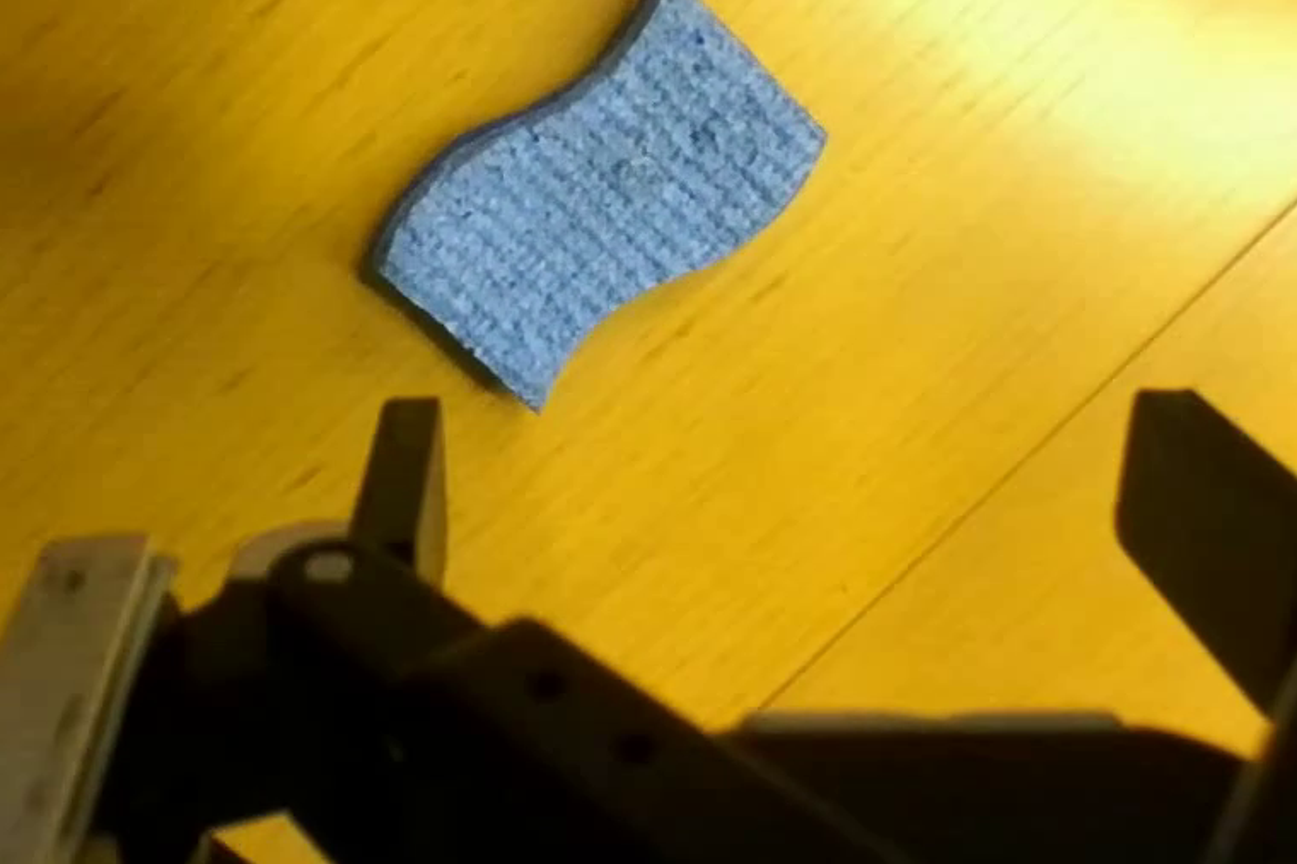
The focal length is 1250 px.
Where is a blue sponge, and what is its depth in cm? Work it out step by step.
Location: (615, 185)
Endpoints: (437, 327), (756, 62)
Apparent span = √((756 - 437)² + (327 - 62)²) = 415 px
Real span ≈ 11.2 cm
Distance from the camera = focal length · real span / apparent span = 1250 · 11.2 / 415 = 33.7 cm
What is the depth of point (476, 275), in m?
0.342
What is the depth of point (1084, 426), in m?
0.384
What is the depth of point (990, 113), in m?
0.360
